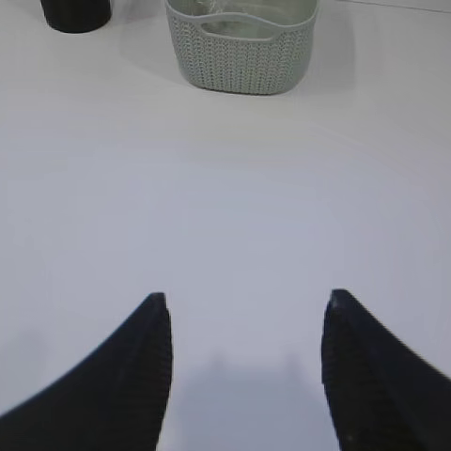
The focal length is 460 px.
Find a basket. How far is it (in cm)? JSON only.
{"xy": [241, 56], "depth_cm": 45.7}
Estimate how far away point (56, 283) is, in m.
0.358
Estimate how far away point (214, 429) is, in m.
0.303
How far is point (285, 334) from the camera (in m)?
0.345
